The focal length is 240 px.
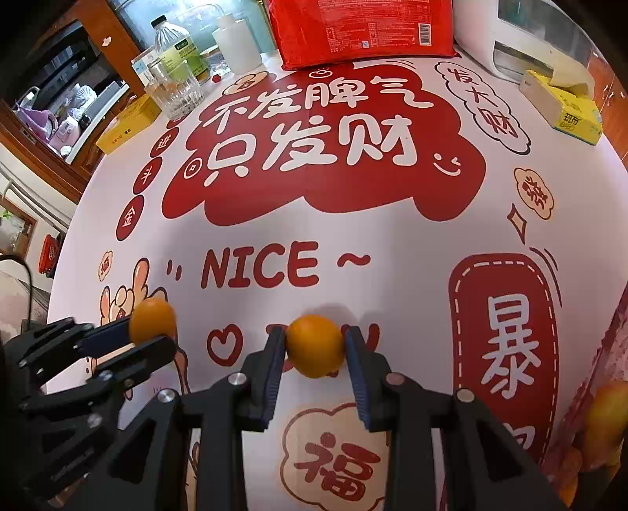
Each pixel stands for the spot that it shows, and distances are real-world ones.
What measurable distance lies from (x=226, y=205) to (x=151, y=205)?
116 mm

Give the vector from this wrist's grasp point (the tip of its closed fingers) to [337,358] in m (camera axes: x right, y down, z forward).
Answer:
(0.010, 0.009, -0.012)

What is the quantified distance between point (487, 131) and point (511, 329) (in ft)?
0.633

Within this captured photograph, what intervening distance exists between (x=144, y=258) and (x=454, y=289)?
0.876ft

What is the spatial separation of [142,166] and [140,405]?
31.6 centimetres

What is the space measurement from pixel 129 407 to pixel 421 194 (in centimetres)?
31.5

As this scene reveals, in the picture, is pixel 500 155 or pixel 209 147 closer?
pixel 500 155

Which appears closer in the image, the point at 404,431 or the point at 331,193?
the point at 404,431

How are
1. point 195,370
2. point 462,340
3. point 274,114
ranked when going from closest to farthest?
point 462,340, point 195,370, point 274,114

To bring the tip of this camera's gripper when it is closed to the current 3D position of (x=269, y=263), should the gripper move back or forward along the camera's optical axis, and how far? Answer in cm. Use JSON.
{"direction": "forward", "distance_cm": 3.4}

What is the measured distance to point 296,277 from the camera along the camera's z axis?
0.514 feet

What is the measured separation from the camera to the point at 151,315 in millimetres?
112

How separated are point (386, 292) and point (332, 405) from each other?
76 millimetres

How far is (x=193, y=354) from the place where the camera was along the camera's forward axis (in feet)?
0.502

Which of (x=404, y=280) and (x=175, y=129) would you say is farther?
(x=175, y=129)

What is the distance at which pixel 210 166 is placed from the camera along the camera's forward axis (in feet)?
0.709

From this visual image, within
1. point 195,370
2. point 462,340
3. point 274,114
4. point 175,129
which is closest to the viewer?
point 462,340

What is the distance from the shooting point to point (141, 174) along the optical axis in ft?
0.837

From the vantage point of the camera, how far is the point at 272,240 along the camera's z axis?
0.556 ft

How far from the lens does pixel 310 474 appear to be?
0.112 meters

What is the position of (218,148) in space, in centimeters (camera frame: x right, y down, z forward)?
(-10.5, -13.3, 22.4)

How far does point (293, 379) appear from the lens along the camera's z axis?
0.444ft

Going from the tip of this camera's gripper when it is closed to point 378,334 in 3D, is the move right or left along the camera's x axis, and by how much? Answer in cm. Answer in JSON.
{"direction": "right", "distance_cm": 3.6}

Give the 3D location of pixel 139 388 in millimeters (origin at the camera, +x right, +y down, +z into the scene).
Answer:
(-156, 105, 152)

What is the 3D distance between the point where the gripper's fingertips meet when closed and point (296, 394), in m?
0.041

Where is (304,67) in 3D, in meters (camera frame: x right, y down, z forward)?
(-0.015, -0.294, 0.256)

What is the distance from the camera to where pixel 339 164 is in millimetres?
181
